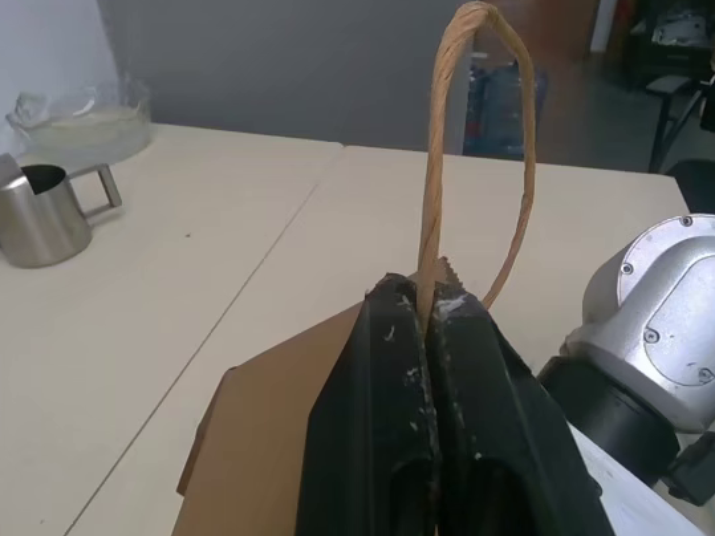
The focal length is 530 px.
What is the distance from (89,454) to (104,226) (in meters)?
0.291

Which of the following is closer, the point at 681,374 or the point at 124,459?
the point at 681,374

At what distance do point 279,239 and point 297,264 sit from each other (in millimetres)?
48

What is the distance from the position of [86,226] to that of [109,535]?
332 millimetres

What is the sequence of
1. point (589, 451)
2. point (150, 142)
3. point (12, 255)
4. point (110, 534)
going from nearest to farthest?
point (589, 451) < point (110, 534) < point (12, 255) < point (150, 142)

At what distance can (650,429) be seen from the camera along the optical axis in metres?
0.171

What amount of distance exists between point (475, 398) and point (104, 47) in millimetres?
901

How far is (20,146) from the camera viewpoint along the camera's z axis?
2.284 feet

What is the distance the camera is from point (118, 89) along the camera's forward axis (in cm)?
74.7

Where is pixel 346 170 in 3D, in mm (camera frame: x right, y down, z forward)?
(-13, -119, 633)

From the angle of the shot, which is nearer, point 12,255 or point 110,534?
point 110,534

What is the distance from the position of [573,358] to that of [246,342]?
0.873ft

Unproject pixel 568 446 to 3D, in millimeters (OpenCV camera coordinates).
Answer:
(25, 21, 61)

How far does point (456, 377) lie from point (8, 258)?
54.5 centimetres

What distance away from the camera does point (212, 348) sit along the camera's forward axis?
399 millimetres

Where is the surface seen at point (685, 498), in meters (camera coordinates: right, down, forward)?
(0.110, 0.077, 0.173)

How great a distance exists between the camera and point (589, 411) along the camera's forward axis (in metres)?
0.175

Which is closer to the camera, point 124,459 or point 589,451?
point 589,451

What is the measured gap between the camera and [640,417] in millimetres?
172

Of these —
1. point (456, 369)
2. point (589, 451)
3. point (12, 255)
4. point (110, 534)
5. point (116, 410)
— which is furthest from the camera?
point (12, 255)

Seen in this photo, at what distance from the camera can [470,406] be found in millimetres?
62

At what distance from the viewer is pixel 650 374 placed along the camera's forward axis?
0.171 meters

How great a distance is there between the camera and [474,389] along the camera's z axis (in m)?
0.064
